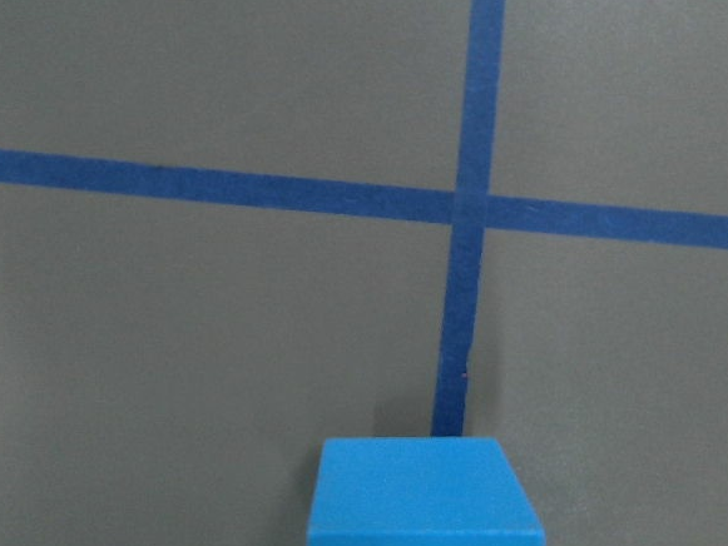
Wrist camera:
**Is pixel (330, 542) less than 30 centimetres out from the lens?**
yes

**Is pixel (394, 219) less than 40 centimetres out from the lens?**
yes

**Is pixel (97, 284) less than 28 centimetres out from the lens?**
yes

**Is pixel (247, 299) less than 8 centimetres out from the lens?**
no

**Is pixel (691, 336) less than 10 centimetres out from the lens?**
no

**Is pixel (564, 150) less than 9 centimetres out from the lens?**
no

